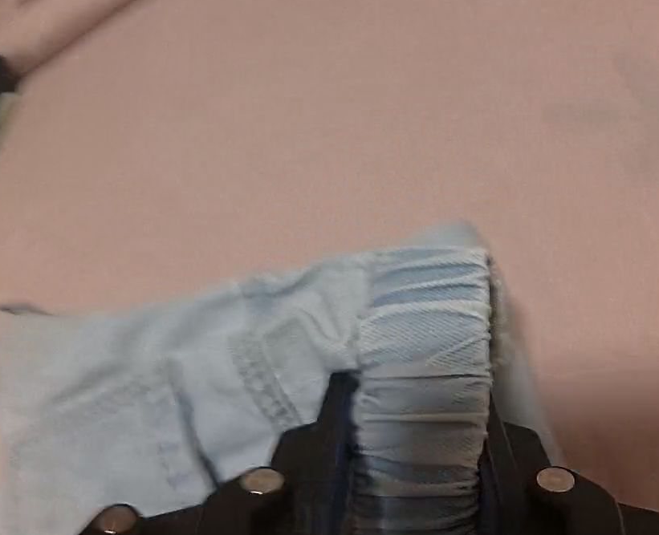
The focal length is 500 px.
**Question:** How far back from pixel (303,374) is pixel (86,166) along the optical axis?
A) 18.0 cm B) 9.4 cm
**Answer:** A) 18.0 cm

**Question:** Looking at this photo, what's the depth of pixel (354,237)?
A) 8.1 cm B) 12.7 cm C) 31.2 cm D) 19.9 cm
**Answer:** D) 19.9 cm

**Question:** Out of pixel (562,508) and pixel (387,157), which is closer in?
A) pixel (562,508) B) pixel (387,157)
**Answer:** A) pixel (562,508)

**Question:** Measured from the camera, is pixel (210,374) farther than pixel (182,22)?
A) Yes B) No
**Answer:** B) No

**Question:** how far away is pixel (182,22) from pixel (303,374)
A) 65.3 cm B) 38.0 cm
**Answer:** B) 38.0 cm

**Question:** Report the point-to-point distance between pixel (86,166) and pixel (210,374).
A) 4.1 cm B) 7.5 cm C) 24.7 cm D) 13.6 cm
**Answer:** C) 24.7 cm

